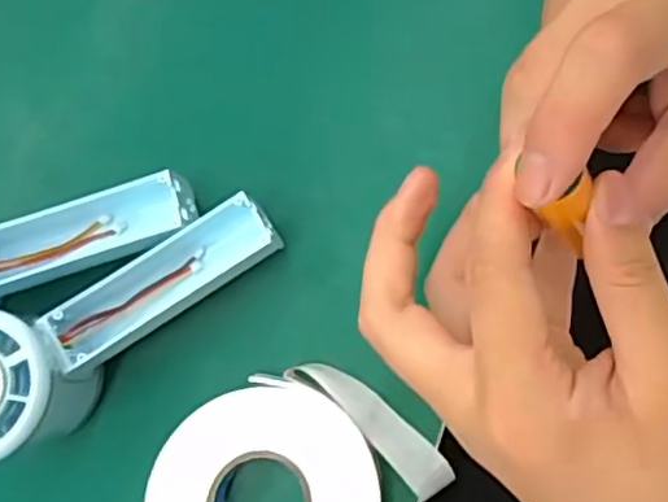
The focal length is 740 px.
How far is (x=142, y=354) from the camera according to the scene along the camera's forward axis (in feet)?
1.179

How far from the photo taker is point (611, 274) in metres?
0.220

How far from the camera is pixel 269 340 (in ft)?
1.159

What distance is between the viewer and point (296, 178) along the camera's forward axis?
364 millimetres

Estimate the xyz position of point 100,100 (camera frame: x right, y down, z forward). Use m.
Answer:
(-0.114, -0.076, 0.382)

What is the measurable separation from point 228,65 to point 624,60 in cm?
22.6

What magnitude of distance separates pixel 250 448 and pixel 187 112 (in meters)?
0.161

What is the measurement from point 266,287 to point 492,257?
157 mm

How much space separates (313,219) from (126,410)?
0.119m

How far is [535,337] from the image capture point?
0.707 ft

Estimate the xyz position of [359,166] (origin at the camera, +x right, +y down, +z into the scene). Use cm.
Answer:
(1.3, -4.2, 36.1)

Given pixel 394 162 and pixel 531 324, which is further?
pixel 394 162

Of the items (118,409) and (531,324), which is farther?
(118,409)

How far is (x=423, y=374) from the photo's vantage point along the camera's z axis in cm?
24.1

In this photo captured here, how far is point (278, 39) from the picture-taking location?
368mm

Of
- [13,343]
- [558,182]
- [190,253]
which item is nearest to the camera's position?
[558,182]

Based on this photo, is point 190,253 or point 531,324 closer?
point 531,324

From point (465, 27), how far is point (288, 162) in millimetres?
109

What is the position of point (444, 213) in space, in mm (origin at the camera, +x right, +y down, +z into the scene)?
(54, -19, 355)

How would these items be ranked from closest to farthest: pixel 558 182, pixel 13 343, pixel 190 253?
pixel 558 182
pixel 13 343
pixel 190 253

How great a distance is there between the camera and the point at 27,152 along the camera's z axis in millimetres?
385

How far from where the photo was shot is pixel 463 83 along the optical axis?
35.3cm
